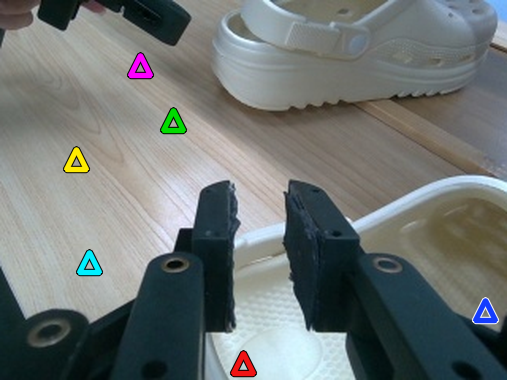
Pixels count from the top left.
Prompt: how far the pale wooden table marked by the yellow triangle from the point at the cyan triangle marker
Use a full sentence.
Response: The distance separating the pale wooden table marked by the yellow triangle and the point at the cyan triangle marker is roughly 9.1 centimetres.

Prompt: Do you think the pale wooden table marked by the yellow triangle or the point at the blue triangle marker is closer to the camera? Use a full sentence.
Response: Between the pale wooden table marked by the yellow triangle and the point at the blue triangle marker, the one that comes first in depth is the point at the blue triangle marker.

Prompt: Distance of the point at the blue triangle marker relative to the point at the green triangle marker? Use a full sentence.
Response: Taking depth into account, the point at the green triangle marker and the point at the blue triangle marker are 25.3 centimetres apart.

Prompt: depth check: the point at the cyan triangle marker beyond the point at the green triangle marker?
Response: no

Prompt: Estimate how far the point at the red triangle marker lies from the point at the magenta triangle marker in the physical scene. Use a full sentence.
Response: The straight-line distance between the point at the magenta triangle marker and the point at the red triangle marker is 28.6 centimetres.

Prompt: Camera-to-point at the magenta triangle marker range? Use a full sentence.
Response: The distance between the camera and the point at the magenta triangle marker comes out to 33.5 centimetres.

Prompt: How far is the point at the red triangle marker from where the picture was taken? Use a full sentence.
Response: The point at the red triangle marker has a depth from the camera of 17.8 centimetres.

